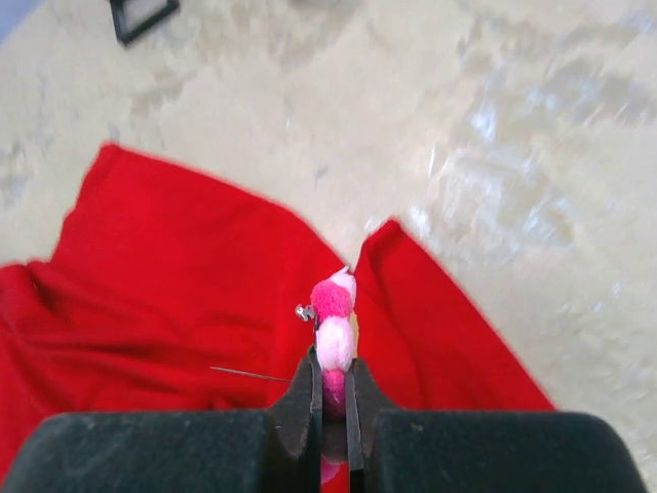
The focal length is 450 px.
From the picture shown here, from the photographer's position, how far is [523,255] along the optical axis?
0.778ft

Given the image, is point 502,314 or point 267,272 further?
point 267,272

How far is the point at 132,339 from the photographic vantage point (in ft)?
0.99

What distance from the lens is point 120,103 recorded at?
16.44 inches

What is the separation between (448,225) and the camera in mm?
259

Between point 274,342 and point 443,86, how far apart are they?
19.7cm

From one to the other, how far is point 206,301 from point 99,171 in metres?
0.18

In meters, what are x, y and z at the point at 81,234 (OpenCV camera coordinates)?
(-0.203, -0.010, 0.372)

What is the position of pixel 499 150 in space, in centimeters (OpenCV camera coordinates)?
(10.1, -5.7, 26.1)

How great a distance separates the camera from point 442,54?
0.976 feet

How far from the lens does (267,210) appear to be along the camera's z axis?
0.31m

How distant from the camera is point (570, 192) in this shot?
23.8 cm

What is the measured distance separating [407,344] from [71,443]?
219 millimetres

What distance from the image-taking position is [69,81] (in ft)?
1.52

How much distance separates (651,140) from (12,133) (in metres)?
0.56

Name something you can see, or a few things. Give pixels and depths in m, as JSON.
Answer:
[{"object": "brooch", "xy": [335, 318], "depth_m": 0.134}, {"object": "shirt", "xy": [156, 277], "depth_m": 0.326}]

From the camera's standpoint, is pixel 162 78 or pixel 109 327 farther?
pixel 162 78

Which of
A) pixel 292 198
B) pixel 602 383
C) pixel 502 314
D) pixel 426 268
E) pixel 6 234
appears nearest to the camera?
pixel 602 383
